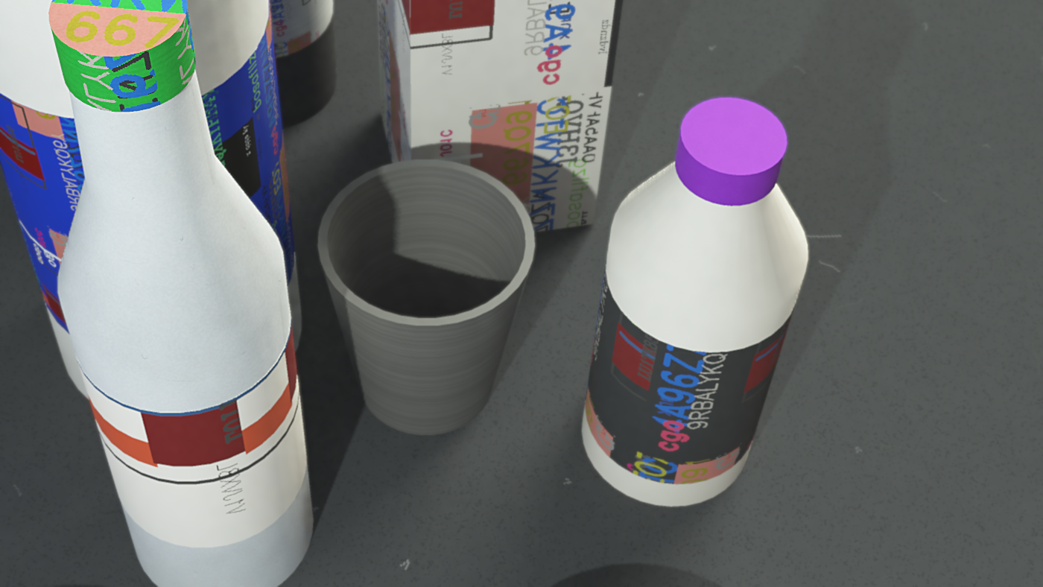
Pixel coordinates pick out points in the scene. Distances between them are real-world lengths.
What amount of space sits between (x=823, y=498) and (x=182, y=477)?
0.227 metres

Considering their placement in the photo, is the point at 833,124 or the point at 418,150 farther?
the point at 833,124

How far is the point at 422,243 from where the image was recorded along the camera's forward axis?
546 millimetres

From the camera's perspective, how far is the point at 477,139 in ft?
1.837

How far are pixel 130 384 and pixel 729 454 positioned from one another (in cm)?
20.9

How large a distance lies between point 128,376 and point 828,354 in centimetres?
28.1

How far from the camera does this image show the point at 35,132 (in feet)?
1.421

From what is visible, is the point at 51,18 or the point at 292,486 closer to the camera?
the point at 51,18

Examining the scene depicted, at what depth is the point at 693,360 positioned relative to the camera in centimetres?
46.8

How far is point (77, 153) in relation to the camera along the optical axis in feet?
1.428

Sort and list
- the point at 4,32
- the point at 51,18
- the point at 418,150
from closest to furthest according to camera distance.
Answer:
the point at 51,18, the point at 4,32, the point at 418,150

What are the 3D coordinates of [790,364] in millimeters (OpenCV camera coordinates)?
(100, 27, 577)

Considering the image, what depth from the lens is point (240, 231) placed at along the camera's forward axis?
0.393 metres

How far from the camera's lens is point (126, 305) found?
0.387 m

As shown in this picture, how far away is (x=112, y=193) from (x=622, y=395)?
0.635ft

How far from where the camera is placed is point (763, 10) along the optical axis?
69.7cm

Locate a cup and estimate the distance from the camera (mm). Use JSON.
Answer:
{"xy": [426, 270], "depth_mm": 555}

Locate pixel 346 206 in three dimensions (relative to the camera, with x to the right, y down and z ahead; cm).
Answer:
(-5.8, -2.9, 51.3)
